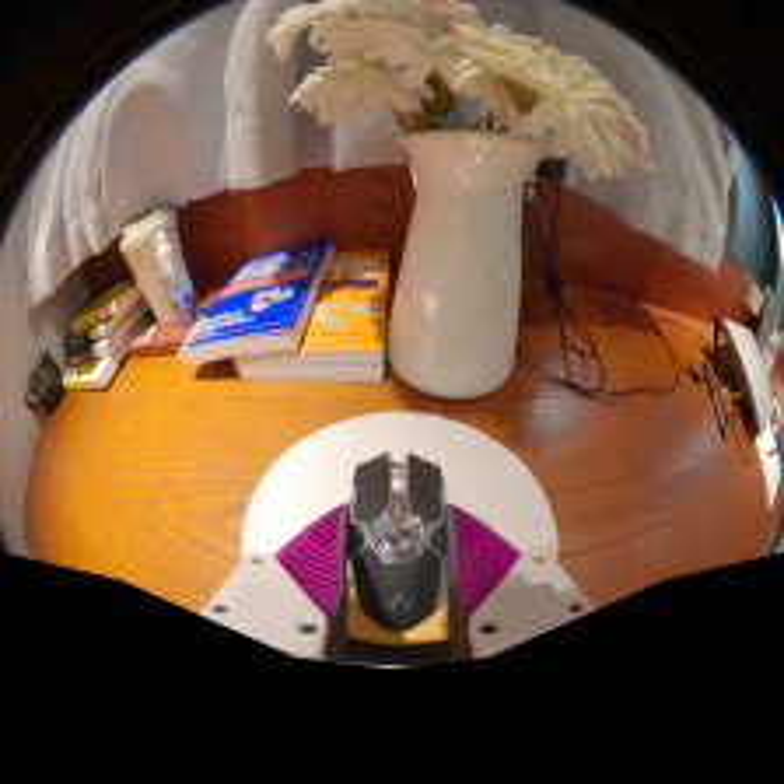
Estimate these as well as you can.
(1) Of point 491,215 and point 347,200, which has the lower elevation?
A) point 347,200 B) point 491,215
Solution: A
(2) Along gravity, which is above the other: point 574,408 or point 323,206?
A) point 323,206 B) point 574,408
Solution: A
